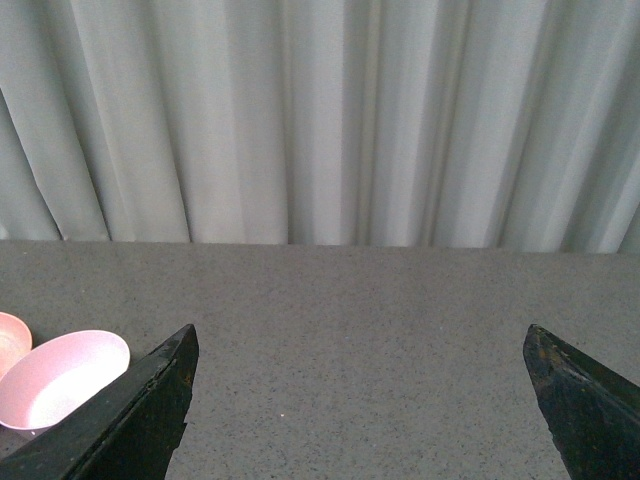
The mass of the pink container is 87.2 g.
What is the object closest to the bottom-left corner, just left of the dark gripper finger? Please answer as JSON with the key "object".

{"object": "pink bowl or cup"}

What's the camera depth reading for the point at (x=453, y=144)? Measure in centimeters.

66 cm.

distance from camera to the point at (x=389, y=213)? Measure in centimeters.

70 cm.

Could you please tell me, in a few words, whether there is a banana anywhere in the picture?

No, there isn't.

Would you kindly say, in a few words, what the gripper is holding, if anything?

Nothing; it's open and empty.

What is the depth value of the worktop at (x=350, y=299)? Measure in centimeters.

57 cm.

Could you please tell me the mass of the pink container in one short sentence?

The pink container has a mass of 87.2 g.

Which is closer to where the photo was taken from, the point at (x=494, y=446) or the point at (x=337, y=233)?

The point at (x=494, y=446).

